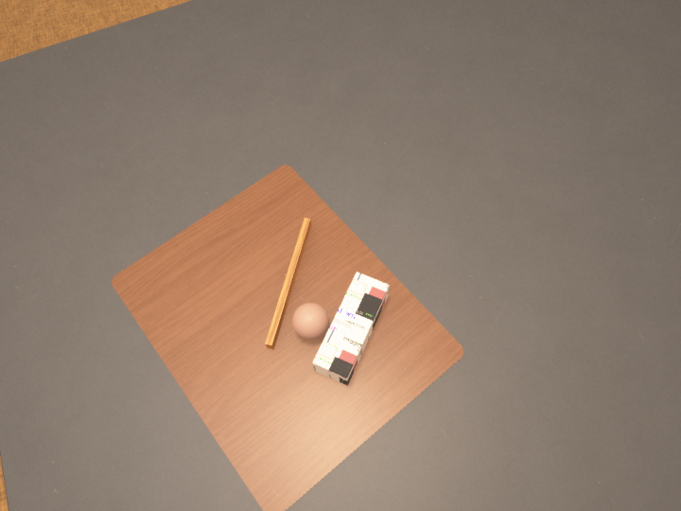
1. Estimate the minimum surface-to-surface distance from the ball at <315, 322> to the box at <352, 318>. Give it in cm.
0.5 centimetres
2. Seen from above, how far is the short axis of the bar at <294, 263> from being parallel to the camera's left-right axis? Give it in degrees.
17°
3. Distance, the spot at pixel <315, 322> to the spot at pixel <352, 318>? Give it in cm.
4.2 centimetres
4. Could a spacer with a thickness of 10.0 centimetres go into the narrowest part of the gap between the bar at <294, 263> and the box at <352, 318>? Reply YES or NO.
NO
